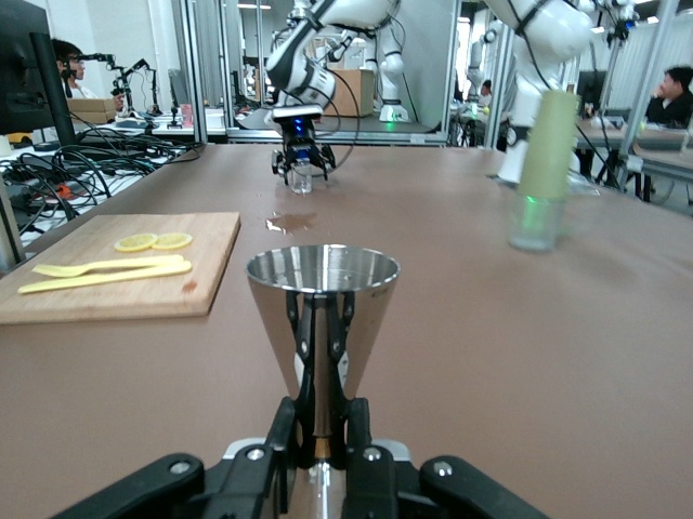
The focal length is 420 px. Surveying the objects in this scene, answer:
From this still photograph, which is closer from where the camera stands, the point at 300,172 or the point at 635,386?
the point at 635,386

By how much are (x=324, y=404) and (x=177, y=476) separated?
4.2 cm

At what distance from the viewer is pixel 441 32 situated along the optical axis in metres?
2.338

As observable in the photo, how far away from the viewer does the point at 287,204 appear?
86.2cm

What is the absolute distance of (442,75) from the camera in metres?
2.366

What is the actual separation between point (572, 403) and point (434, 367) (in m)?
0.112

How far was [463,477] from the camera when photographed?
10.5 cm

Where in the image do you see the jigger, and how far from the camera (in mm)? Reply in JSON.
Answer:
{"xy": [323, 314], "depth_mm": 109}

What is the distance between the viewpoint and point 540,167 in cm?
60.6

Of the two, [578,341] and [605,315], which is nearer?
[578,341]

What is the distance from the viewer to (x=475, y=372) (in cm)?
37.0

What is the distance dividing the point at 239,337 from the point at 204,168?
937 mm

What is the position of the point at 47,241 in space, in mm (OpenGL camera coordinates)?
(-457, 34, -627)

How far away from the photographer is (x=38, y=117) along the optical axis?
1.104 m

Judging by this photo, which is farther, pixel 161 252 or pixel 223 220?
pixel 223 220

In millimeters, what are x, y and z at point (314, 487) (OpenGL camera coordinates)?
(-12, -72, -135)

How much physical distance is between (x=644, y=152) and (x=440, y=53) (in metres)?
1.204

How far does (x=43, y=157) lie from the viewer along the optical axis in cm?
106.3
